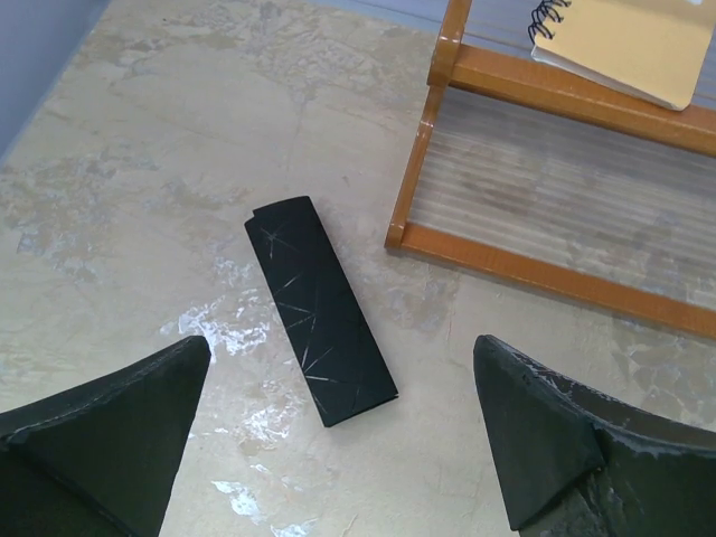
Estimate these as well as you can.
- remaining end effector advance to the spiral notebook: 15.5 cm
- forward distance from fingertips along the tool axis to the black oblong case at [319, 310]: 9.9 cm
- hand lateral shift for the black oblong case: 2.1 cm left
- the spiral notebook horizontal side vs hand: right
